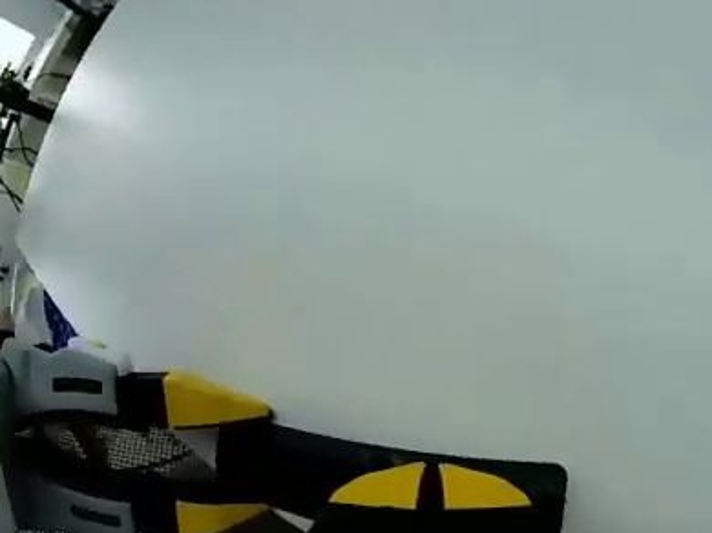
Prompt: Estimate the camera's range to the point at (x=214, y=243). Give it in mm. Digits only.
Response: 208

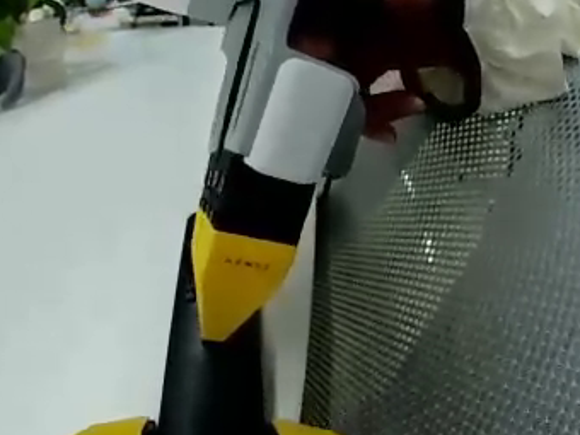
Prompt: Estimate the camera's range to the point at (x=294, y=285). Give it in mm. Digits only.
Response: 189

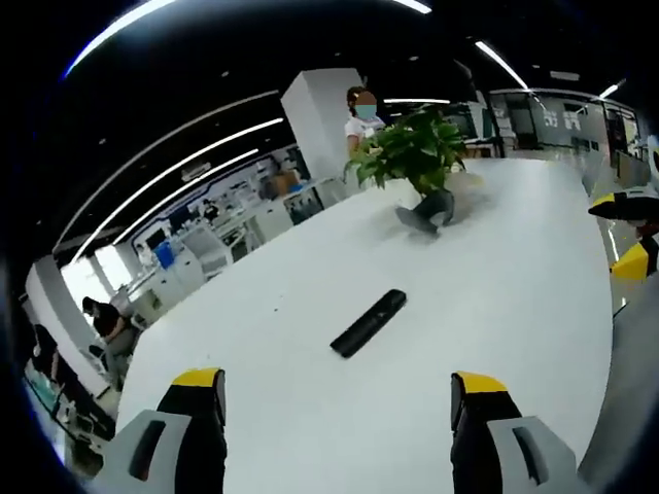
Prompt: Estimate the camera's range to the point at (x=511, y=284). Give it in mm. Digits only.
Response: 279

